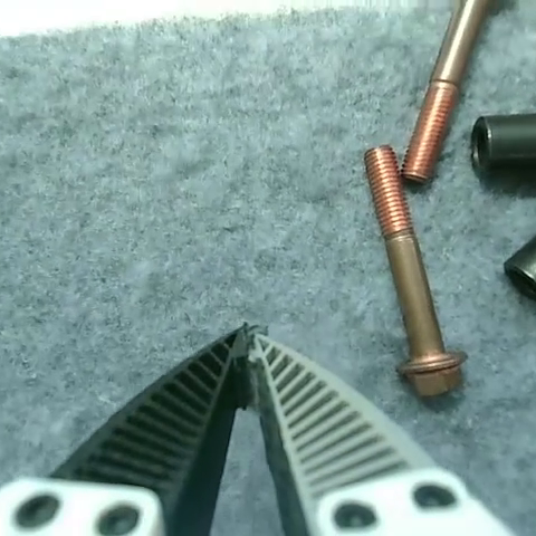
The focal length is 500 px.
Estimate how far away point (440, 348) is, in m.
0.14
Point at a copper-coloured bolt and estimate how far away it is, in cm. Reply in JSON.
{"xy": [466, 21], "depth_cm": 15.0}
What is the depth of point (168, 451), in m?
0.09
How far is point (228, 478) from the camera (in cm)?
16.0
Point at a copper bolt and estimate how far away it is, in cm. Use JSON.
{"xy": [431, 367], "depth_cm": 14.0}
